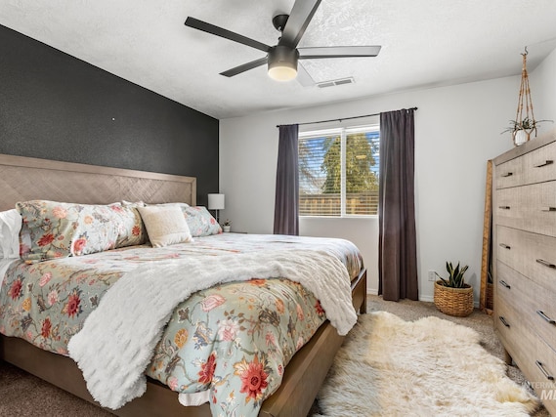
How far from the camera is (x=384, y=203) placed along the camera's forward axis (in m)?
3.45

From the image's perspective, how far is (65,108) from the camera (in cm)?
259

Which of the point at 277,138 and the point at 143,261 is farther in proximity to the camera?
the point at 277,138

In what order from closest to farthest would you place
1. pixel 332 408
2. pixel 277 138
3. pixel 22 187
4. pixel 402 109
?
pixel 332 408
pixel 22 187
pixel 402 109
pixel 277 138

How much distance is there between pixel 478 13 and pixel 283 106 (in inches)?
95.1

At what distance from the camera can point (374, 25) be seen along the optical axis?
2.17 metres

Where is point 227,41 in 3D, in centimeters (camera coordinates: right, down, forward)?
(-42, -137, 238)

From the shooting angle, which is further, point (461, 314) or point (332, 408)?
point (461, 314)

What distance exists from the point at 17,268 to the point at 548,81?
4448 mm

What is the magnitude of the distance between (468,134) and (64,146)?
4054 mm

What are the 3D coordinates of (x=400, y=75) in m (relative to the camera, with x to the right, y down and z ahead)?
(1.27, -1.38, 3.00)

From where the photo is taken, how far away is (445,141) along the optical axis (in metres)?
3.29

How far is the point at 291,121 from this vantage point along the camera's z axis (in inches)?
163

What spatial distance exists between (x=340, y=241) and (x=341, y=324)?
3.84ft

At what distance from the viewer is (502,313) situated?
2019 millimetres

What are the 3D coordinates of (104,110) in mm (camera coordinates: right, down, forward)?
(-1734, -974, 2898)

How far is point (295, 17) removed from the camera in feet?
5.49

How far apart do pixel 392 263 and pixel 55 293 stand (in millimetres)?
3125

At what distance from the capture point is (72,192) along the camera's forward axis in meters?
2.57

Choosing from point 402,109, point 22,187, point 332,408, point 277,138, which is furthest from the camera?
point 277,138

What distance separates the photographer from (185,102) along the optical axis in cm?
382

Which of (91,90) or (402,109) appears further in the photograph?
(402,109)

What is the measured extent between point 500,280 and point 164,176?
342 cm
